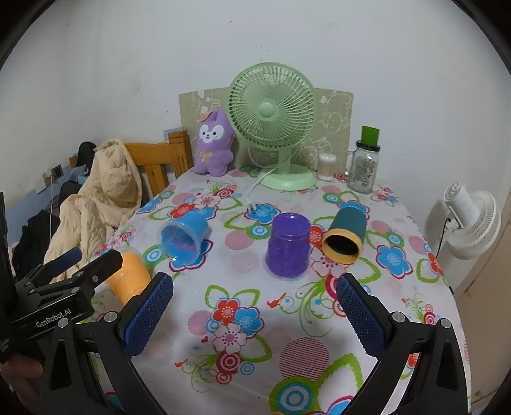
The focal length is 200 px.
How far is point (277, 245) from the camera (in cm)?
25.7
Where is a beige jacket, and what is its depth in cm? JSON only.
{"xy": [109, 198], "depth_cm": 63.7}
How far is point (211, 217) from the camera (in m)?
0.42
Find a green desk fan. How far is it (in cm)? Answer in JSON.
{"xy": [272, 105], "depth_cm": 36.7}
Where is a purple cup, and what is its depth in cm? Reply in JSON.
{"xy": [288, 244], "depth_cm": 24.8}
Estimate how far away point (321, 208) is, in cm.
43.9
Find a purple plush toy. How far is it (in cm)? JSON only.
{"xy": [213, 154], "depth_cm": 58.3}
